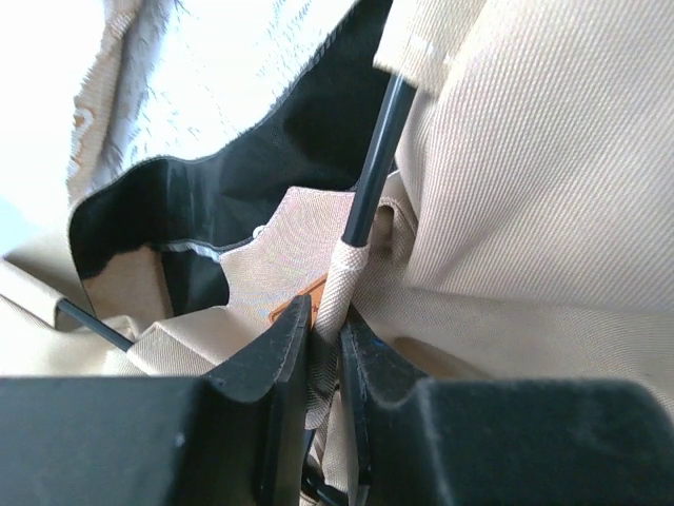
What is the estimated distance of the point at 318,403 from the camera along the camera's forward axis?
5.21 inches

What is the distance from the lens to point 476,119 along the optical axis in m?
0.100

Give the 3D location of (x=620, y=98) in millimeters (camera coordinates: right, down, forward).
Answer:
(65, -35, 90)

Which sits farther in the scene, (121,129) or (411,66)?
(121,129)

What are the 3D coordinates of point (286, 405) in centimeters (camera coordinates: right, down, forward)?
(-0.7, 2.5, 7.0)

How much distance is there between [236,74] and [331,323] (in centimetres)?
20.9

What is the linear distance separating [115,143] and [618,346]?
39.2 cm

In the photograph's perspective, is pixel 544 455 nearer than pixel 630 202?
Yes

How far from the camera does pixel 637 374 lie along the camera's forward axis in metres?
0.159

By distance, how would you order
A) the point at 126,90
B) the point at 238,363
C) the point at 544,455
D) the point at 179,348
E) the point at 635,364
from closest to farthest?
the point at 544,455 → the point at 238,363 → the point at 635,364 → the point at 179,348 → the point at 126,90

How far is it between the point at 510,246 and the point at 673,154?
4.2 cm

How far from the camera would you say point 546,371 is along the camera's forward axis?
170 mm

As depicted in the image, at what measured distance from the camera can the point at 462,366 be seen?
0.169 metres

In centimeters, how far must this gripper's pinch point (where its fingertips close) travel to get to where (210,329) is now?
8.0

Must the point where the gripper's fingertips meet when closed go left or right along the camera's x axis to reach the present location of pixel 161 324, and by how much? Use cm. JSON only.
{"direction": "left", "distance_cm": 7.8}

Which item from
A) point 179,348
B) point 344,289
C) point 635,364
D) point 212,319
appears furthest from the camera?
point 212,319

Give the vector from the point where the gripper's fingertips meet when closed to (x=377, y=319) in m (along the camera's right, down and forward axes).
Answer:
(0.020, 0.006, 0.008)

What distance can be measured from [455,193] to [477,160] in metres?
0.011

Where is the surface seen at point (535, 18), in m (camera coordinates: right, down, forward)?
(0.045, -0.051, 0.088)

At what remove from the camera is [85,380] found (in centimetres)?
3.4

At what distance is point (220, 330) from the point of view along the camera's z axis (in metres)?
0.205

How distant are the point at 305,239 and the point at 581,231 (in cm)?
11.2

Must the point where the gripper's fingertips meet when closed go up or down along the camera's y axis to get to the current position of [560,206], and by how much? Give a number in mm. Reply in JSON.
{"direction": "up", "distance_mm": 31}

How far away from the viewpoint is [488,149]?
0.103m

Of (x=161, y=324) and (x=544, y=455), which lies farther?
(x=161, y=324)

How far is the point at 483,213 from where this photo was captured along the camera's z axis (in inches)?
4.54
